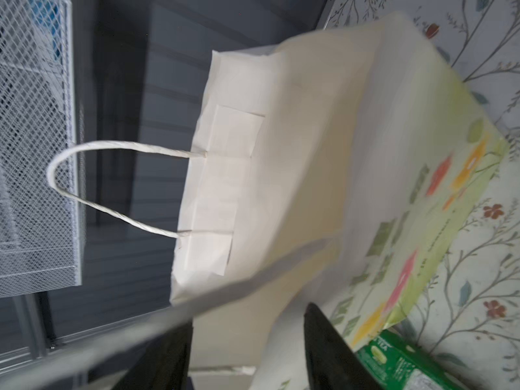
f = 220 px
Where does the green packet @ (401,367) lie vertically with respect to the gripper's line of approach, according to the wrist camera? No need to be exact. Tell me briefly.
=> Approximately 20 centimeters down.
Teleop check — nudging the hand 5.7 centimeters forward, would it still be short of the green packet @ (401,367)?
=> Yes
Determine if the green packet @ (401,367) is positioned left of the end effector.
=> No
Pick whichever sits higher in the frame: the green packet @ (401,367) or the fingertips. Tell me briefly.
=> In the frame, the fingertips appear higher than the green packet @ (401,367).
